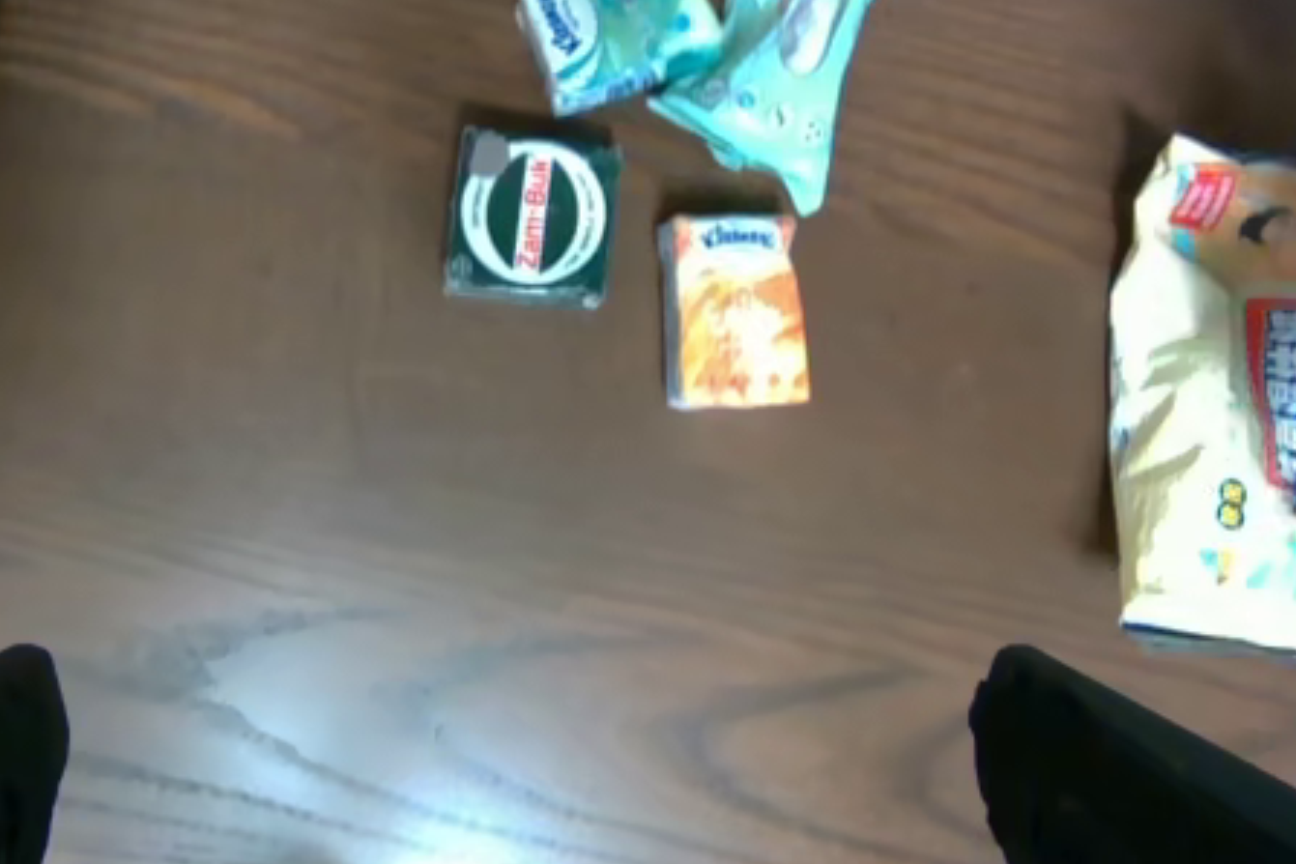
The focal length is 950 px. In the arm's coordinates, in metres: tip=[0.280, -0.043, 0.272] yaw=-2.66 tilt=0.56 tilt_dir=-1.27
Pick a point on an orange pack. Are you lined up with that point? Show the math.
Orange pack: pixel (732, 294)
Spot straight below the gripper: (429, 521)
Offset right in the image ≈ 0.111 m
Offset up in the image ≈ 0.087 m
Image right, in the arm's axes = (cos(yaw), sin(yaw)) = (cos(-2.66), sin(-2.66)) = (-0.886, -0.463)
Image up, in the arm's axes = (-sin(yaw), cos(yaw)) = (0.463, -0.886)
Move = offset right × image right + offset up × image up = 0.111 × (-0.886, -0.463) + 0.087 × (0.463, -0.886) = (-0.058, -0.128) m
New position = tip + move = (0.280, -0.043) + (-0.058, -0.128) = (0.222, -0.171) m
Length of the move = √((-0.058)² + (-0.128)²) = 0.141 m
Lined up (within 0.02 m)? 0.141 ≥ 0.02, so no
